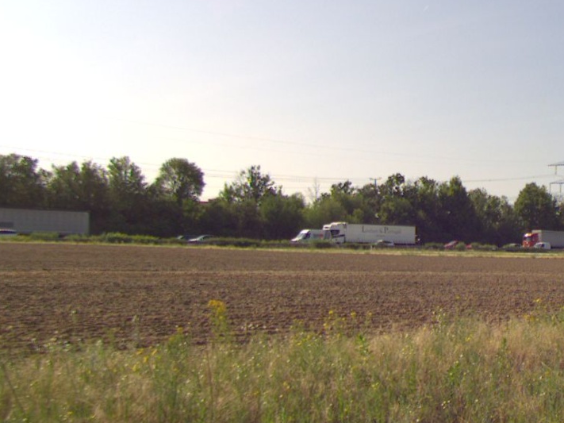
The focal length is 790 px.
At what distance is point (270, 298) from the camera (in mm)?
14912

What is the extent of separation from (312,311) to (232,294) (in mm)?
3102

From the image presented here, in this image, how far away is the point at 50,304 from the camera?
1356cm

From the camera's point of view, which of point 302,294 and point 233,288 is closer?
point 302,294

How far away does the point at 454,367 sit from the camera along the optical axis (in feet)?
21.0

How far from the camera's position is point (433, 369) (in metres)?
6.69

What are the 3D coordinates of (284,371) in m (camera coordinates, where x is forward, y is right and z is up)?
(6.32, 0.03, -1.21)

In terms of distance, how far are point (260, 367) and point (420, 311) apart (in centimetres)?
713

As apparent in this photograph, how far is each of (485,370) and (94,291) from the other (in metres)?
10.4

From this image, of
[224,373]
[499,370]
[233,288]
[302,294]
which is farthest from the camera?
[233,288]

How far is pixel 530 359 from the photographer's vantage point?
281 inches

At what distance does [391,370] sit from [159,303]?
293 inches

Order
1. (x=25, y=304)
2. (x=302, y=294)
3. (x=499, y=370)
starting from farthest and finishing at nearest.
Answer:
(x=302, y=294), (x=25, y=304), (x=499, y=370)

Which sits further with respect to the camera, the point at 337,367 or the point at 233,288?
the point at 233,288

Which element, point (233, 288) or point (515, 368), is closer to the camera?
point (515, 368)

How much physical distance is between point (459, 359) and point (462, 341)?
0.24 m

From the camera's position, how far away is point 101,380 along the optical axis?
598 centimetres

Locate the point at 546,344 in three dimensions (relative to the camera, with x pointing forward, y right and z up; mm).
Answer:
(7379, 2577, -1252)

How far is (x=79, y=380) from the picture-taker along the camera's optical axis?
5.64 meters

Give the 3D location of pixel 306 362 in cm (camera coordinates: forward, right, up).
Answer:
(638, 21, -117)

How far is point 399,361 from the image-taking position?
22.4 feet

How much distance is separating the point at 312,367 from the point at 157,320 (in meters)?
5.71

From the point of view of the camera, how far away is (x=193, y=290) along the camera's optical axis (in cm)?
1647
